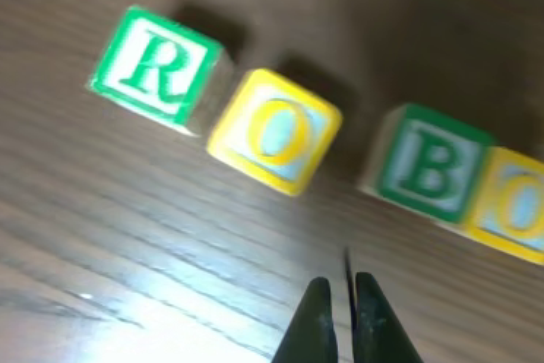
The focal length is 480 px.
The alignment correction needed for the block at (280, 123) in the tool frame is 1.6 cm left and 1.8 cm up.
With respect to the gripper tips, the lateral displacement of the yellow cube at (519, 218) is 5.7 cm right.
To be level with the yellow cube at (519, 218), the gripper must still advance 5.2 cm.
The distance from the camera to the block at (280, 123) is 14.2 cm.
